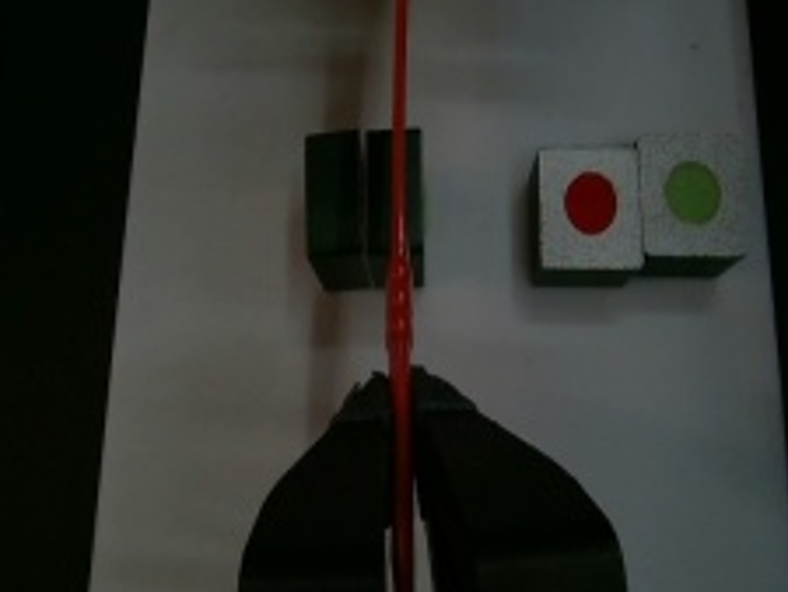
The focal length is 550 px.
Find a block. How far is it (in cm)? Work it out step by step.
Location: (695, 183)
Edges: (642, 204), (744, 204)
Size in the image = 744 − 642 = 102 px
True size ≈ 3.3 cm
Distance from the camera = focal length × true size ÷ size in the image = 550 × 3.3 ÷ 102 = 17.8 cm
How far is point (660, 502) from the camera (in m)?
0.19
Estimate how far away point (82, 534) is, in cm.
20.3
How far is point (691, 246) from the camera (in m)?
0.18
